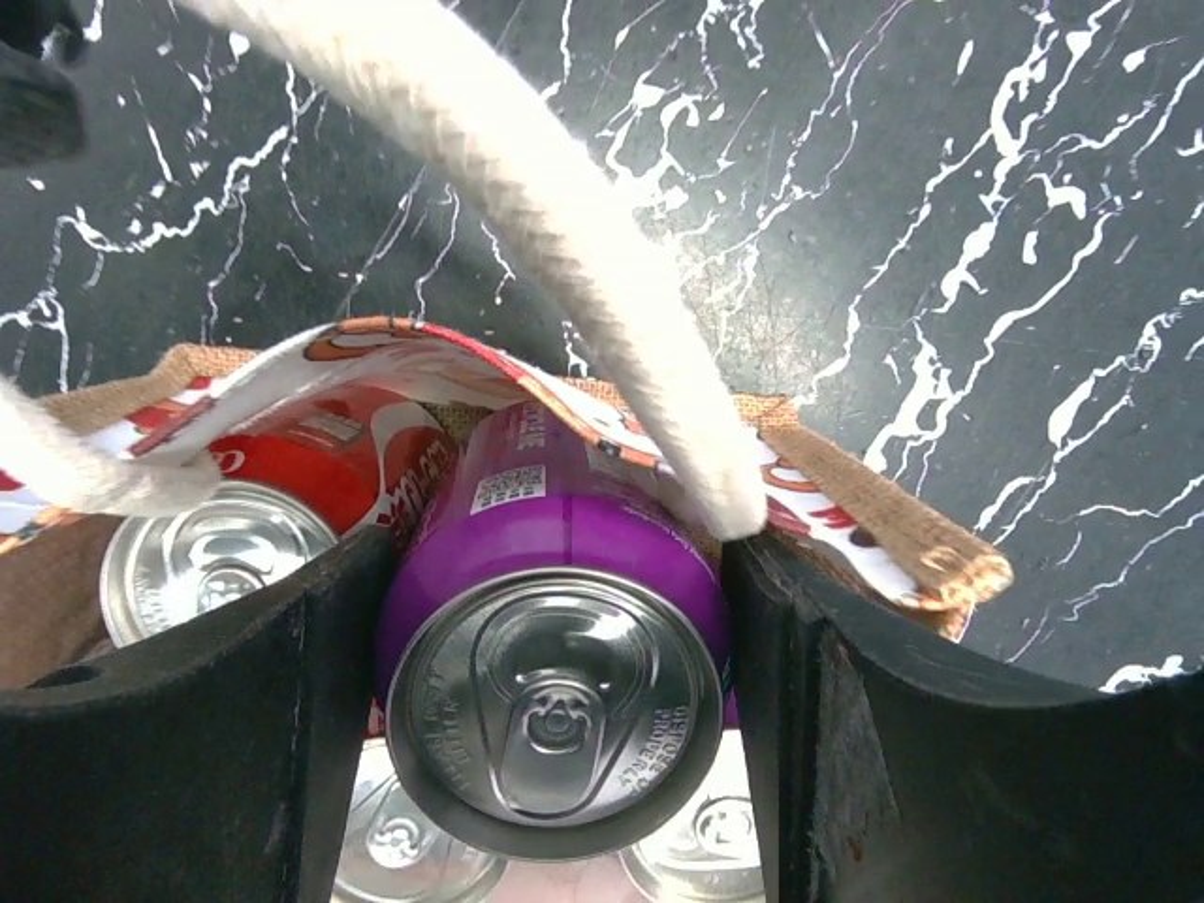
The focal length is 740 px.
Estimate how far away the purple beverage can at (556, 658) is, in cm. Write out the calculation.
Real size ≈ 6.4 cm
Edge pixels: (453, 833), (652, 499)
Size in the image = sqrt((652 - 453)^2 + (833 - 499)^2) = 389 px
Distance = focal length * real size / size in the image = 740 * 6.4 / 389 = 12.2 cm
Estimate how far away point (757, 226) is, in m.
0.26
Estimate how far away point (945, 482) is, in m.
0.28
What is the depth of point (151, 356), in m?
0.25
